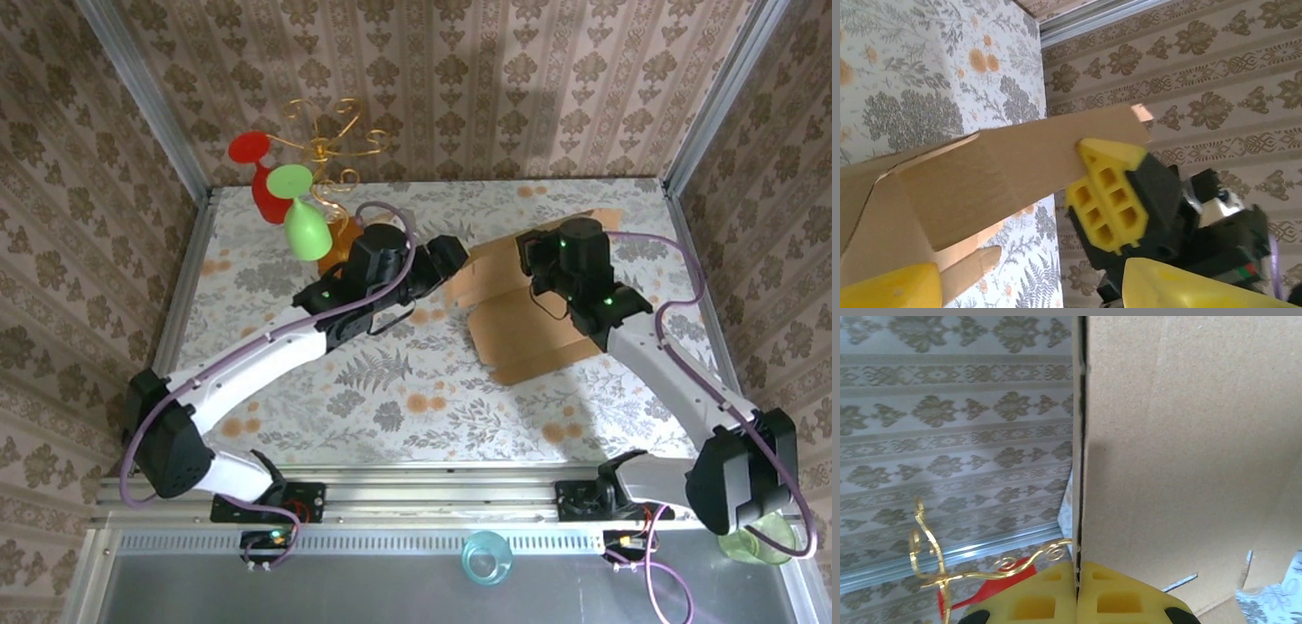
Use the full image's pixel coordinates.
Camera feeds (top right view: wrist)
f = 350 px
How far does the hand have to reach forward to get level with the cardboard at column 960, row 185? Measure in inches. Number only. 2.0
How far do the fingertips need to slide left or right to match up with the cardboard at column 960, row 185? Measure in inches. left 1.1
